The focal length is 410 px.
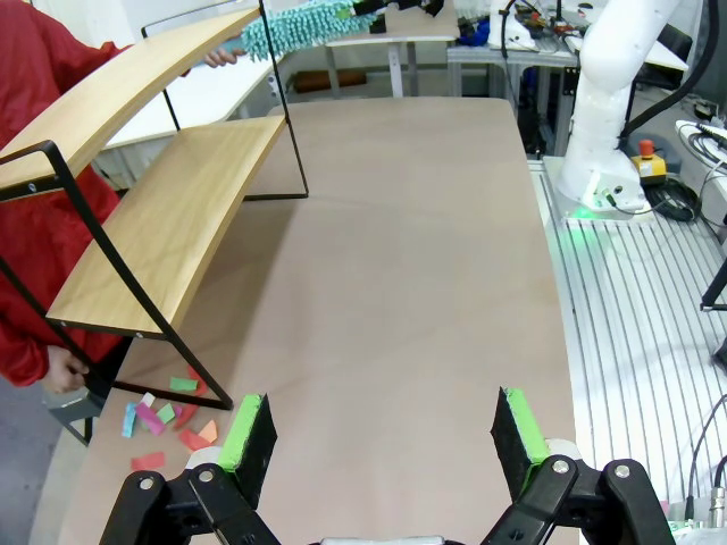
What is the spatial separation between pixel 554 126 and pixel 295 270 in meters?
2.02

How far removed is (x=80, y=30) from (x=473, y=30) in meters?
1.96

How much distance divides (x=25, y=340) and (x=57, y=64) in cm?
48.0

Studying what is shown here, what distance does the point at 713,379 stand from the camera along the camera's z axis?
514 mm

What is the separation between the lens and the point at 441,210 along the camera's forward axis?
0.65m

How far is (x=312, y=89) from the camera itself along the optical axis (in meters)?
3.14

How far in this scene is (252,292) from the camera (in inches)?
22.76

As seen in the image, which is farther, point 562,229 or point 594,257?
point 562,229

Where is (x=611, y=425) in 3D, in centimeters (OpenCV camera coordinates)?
(36.2, 21.6, 51.6)

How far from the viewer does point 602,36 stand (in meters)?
0.54

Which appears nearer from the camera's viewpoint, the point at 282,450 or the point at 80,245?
the point at 282,450

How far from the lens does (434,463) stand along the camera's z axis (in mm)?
392

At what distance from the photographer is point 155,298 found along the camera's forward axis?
1.208 ft

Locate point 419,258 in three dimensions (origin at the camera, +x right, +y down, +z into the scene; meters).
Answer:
(0.072, -0.031, 0.584)

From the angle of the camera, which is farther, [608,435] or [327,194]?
[327,194]

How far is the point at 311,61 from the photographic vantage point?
10.345 ft

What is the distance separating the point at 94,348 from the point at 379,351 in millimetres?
575
